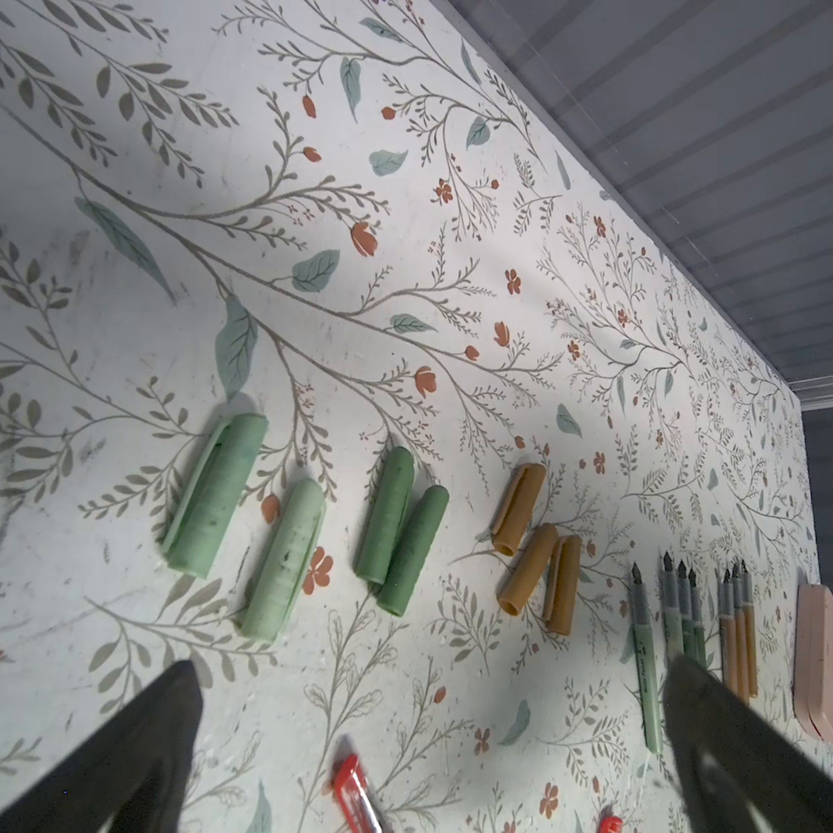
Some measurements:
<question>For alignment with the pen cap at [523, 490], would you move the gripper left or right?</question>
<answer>Right.</answer>
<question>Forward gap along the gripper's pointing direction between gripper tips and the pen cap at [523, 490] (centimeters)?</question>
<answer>16.4 centimeters.</answer>
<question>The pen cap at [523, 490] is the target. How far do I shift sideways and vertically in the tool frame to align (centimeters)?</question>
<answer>Right by 5.6 centimeters, down by 7.2 centimeters.</answer>
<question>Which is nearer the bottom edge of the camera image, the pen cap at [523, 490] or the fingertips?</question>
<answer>The fingertips.</answer>
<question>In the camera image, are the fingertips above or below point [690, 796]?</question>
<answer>Above.</answer>
